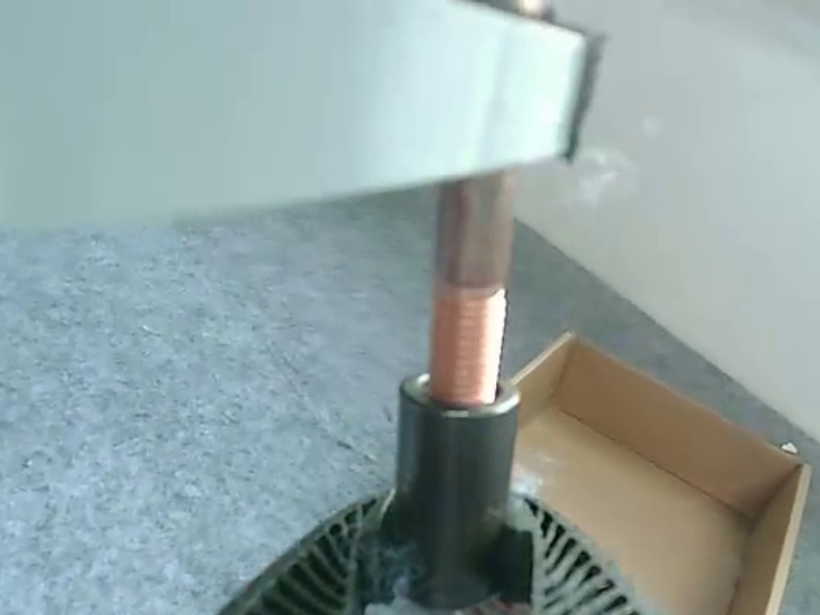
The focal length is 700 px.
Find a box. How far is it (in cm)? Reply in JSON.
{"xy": [758, 514], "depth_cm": 39.4}
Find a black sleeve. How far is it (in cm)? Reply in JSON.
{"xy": [458, 484], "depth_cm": 10.4}
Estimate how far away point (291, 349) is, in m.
0.411
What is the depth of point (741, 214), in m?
0.497
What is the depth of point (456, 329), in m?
0.097
